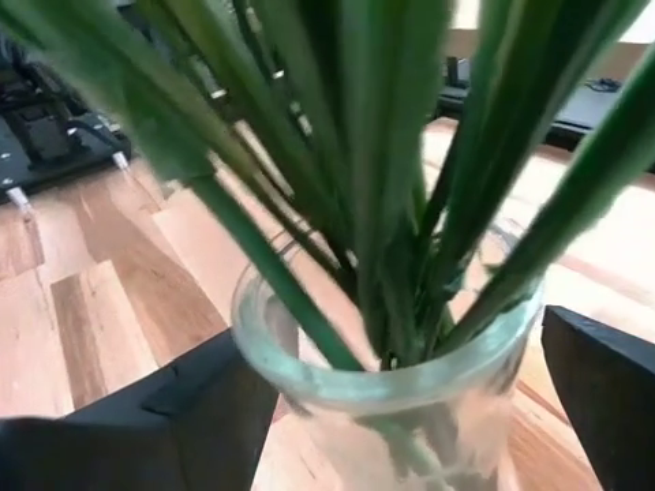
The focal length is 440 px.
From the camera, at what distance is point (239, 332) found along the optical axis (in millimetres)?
87

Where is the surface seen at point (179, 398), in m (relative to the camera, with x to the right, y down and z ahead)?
(-0.021, 0.022, 0.065)

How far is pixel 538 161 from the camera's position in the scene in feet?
1.204

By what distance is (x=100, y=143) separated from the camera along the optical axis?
1.840 ft

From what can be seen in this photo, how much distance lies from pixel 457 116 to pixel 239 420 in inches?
17.89

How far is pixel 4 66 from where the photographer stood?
462 millimetres

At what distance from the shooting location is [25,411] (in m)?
0.259

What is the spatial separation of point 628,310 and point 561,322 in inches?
6.72

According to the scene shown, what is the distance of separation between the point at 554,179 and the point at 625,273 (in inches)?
4.76

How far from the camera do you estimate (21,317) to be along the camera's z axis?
335 millimetres

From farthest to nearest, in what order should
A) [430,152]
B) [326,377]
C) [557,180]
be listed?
[430,152] > [557,180] > [326,377]

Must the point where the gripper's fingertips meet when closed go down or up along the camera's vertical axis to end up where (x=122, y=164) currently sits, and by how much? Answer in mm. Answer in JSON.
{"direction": "up", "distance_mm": 113}

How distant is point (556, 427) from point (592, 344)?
0.413 ft

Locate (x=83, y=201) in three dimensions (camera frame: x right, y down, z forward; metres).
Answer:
(-0.249, -0.046, 0.486)

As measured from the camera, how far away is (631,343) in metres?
0.076

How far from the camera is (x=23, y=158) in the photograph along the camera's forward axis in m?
0.550

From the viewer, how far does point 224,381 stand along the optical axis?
74 mm

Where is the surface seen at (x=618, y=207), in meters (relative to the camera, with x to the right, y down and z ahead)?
(0.207, -0.027, 0.291)

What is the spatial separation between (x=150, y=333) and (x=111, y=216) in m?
0.199

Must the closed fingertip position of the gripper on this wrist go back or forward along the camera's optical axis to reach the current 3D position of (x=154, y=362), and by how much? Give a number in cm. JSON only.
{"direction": "forward", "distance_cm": 16.0}

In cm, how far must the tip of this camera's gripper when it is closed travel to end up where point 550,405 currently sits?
12.4

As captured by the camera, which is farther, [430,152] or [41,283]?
[430,152]

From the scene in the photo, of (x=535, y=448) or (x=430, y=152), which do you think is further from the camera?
(x=430, y=152)

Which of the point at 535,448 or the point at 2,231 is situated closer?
the point at 535,448

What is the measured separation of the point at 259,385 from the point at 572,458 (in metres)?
0.148

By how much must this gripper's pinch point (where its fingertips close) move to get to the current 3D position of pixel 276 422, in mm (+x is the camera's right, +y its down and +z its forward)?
(-47, 66, 108)

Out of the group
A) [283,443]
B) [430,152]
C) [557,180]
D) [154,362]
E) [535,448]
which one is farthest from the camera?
[430,152]
